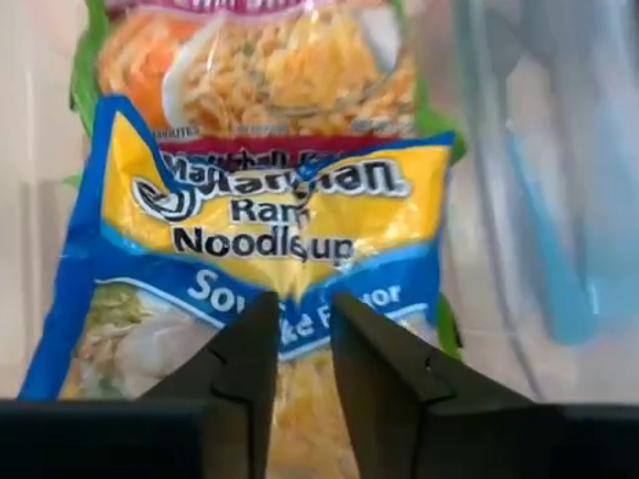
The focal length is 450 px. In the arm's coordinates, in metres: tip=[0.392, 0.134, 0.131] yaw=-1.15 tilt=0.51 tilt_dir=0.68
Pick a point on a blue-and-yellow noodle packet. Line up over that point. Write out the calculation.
Blue-and-yellow noodle packet: pixel (194, 236)
Where the gripper would land: (311, 306)
Gap right in the image ≈ -0.033 m
Gap up in the image ≈ 0.020 m
Image right, in the arm's axes = (cos(yaw), sin(yaw)) = (cos(-1.15), sin(-1.15)) = (0.408, -0.913)
Image up, in the arm's axes = (-sin(yaw), cos(yaw)) = (0.913, 0.408)
Move = gap right × image right + gap up × image up = -0.033 × (0.408, -0.913) + 0.020 × (0.913, 0.408) = (0.005, 0.038) m
Target = tip + move = (0.392, 0.134) + (0.005, 0.038) = (0.397, 0.172) m
Distance to move = √(0.005² + 0.038²) = 0.038 m
Lined up to begin with (within 0.02 m)? 0.038 ≥ 0.02, so no
